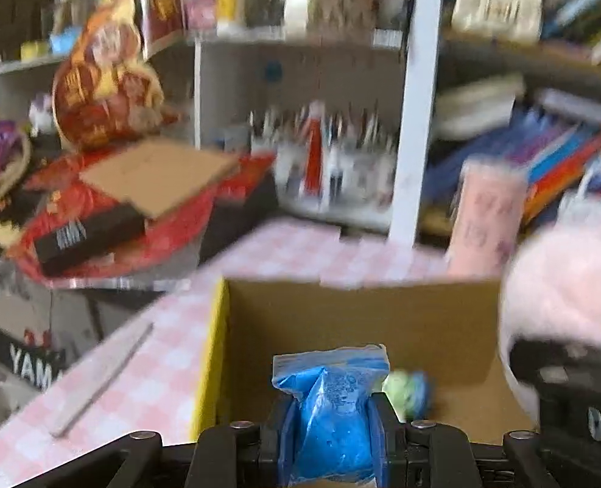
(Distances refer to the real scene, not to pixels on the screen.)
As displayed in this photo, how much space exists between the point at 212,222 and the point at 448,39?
43.8 centimetres

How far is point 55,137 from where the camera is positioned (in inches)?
42.70

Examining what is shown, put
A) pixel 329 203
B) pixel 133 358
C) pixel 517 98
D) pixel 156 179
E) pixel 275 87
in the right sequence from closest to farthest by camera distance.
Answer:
pixel 133 358, pixel 517 98, pixel 156 179, pixel 329 203, pixel 275 87

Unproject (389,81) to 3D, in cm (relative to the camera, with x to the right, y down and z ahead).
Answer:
(18.2, -34.9, 91.1)

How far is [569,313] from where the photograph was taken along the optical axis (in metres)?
0.139

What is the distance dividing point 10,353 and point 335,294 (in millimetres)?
1108

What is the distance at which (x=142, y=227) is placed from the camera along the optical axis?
0.630 m

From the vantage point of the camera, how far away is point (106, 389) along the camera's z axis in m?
0.388

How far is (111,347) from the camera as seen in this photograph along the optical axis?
445 mm

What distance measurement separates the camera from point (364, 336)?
1.213 ft

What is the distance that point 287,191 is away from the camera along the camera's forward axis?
2.837ft

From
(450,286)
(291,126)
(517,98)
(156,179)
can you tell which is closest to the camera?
(450,286)

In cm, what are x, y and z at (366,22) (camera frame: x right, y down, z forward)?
(9.6, -35.4, 65.4)

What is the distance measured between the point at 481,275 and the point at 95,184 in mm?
644

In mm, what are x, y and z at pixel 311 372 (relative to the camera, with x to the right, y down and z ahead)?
(3, 41, 142)

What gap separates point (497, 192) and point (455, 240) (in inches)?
3.55

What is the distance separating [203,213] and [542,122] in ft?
1.791

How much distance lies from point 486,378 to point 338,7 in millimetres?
538

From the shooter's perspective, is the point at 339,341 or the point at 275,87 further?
the point at 275,87

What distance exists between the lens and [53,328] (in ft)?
4.033

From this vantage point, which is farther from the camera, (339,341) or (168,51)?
(168,51)

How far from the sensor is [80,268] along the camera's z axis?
57.1 cm

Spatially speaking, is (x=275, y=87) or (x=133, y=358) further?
(x=275, y=87)
